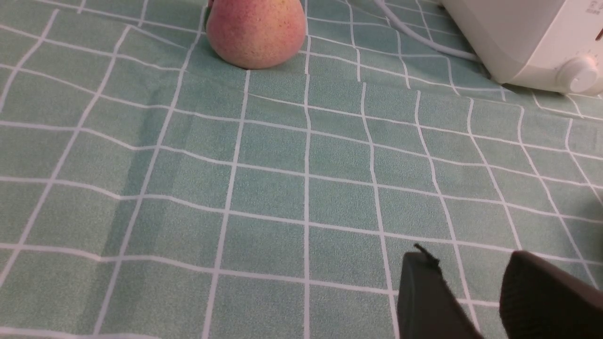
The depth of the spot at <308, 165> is 0.290 metres.
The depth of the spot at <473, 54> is 0.458 metres.
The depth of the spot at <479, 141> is 0.362 metres.
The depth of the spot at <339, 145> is 0.312 metres.
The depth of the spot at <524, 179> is 0.342 metres.
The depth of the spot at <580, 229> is 0.316 metres.
